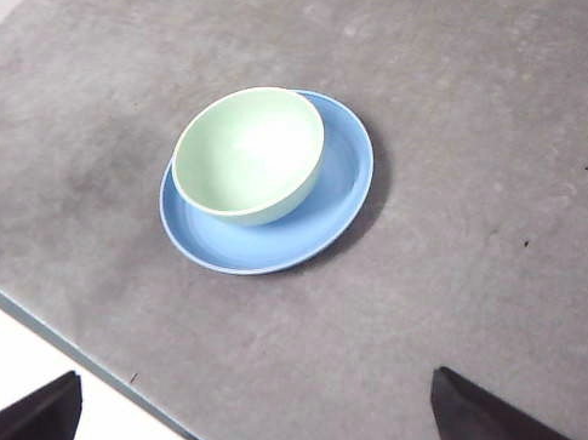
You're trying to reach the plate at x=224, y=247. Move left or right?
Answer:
left
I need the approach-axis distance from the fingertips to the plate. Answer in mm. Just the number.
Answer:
351
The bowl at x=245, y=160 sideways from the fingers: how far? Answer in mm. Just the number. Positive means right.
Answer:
-11
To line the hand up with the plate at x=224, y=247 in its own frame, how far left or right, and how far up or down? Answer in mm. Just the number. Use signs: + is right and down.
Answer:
-29, 98
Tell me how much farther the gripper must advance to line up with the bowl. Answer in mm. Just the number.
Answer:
413
